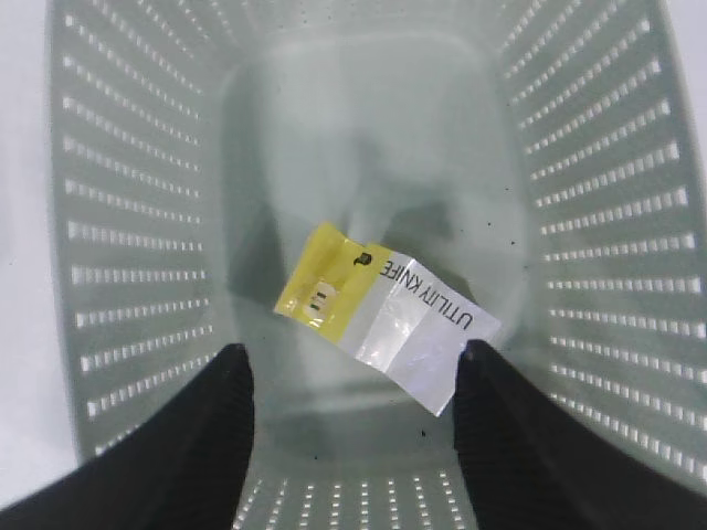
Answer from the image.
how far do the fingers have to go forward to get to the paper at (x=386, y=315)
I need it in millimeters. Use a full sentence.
Ignoring sideways offset, the paper is ahead of the fingertips along the tool axis by 61 mm.
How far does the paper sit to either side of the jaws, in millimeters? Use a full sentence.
The lateral shift required before the jaws line up with the paper is 13 mm right.
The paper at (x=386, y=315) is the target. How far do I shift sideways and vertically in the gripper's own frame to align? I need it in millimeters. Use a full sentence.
The sideways and vertical offset from the gripper's axis to the paper at (x=386, y=315) is 13 mm right and 27 mm down.
